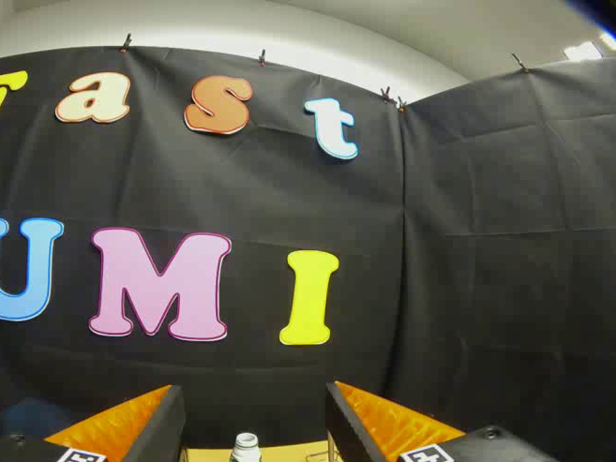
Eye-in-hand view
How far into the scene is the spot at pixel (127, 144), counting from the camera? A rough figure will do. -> roughly 70cm
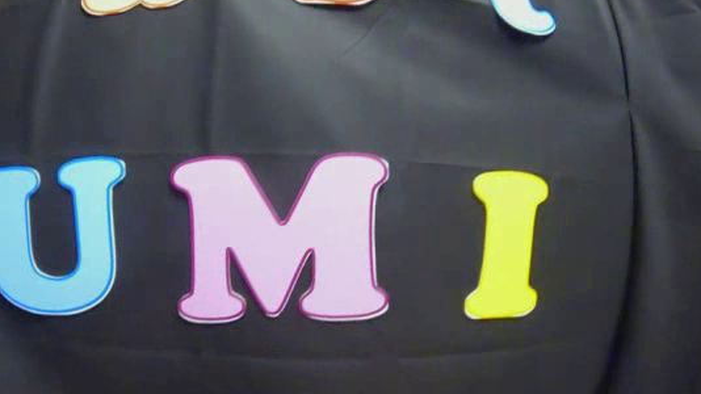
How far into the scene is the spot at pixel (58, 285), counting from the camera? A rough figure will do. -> roughly 66cm
